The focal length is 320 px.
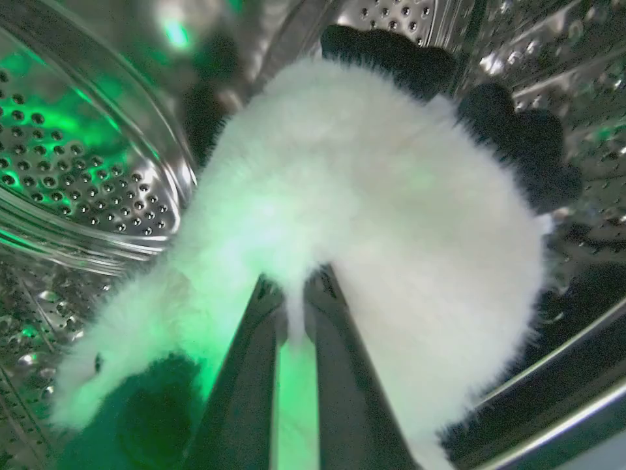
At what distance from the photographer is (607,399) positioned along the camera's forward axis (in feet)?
0.380

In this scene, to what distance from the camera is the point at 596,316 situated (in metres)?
0.133

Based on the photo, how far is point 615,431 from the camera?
0.111 m

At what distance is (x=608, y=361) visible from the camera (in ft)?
0.401

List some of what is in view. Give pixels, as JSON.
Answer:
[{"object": "plush laundry", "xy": [375, 216]}]

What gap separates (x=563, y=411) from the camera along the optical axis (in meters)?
0.123

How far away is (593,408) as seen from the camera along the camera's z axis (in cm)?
11.7

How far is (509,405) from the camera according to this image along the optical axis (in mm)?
138
